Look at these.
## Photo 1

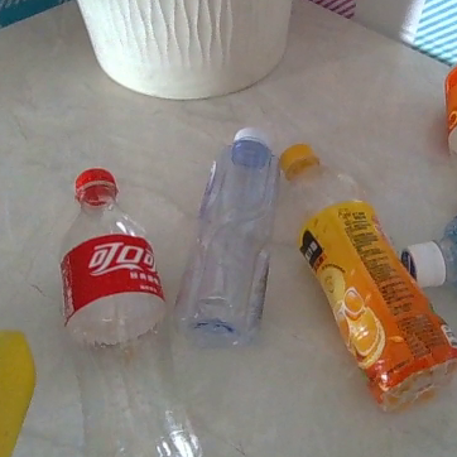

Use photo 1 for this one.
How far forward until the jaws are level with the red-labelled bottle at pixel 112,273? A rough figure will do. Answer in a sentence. The red-labelled bottle at pixel 112,273 lies ahead of the gripper tips, along the gripper axis, by 7 inches.
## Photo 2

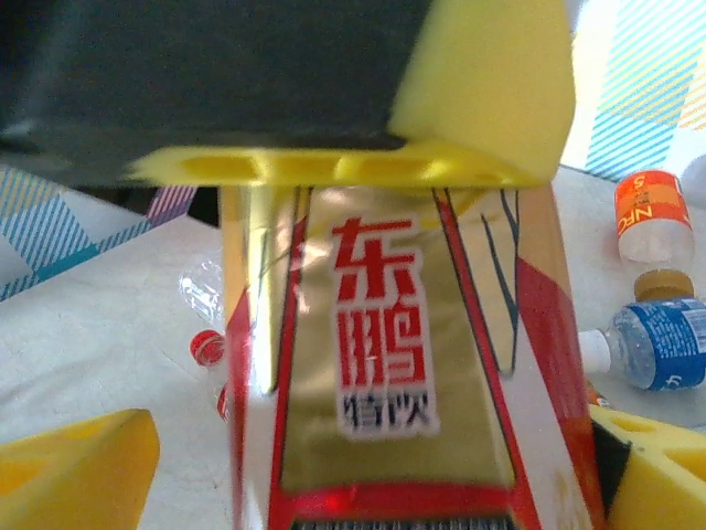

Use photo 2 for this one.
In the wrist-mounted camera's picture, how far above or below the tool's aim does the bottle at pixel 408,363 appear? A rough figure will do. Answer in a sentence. The TCP, moving up or down in the tool frame to center on the bottle at pixel 408,363, needs to go 1 inch up.
